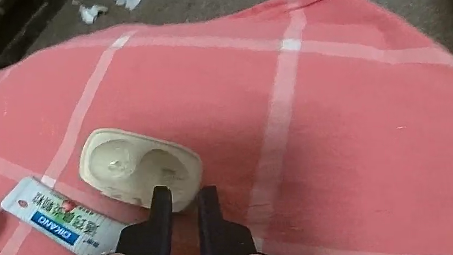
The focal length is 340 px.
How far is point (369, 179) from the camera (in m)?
0.11
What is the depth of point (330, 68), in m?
0.15
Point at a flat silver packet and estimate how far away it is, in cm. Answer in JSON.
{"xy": [56, 218], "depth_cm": 14.3}
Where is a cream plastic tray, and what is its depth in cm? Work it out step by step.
Location: (127, 162)
Edges: (132, 204), (148, 136)
Apparent span = √((148 − 132)² + (204 − 136)²) = 70 px
Actual span ≈ 2.9 cm
Depth = focal length × actual span ÷ apparent span = 340 × 2.9 ÷ 70 = 14.1 cm
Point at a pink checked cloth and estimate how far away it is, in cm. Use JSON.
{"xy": [375, 136], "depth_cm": 12.2}
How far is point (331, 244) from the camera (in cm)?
10.4
